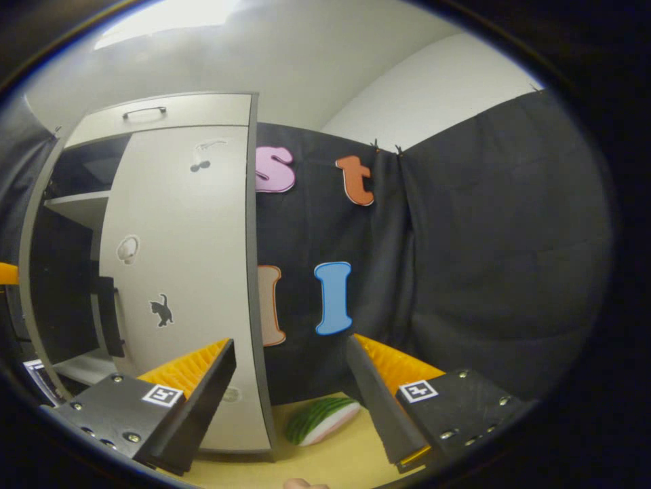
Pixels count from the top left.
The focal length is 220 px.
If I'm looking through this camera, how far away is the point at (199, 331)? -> Around 26.0 centimetres
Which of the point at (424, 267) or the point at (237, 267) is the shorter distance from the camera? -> The point at (237, 267)
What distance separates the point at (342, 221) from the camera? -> Around 84.8 centimetres
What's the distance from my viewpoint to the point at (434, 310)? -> Around 78.9 centimetres
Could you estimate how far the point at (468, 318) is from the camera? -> Around 64.7 centimetres
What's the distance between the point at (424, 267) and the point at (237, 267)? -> Around 80.3 centimetres
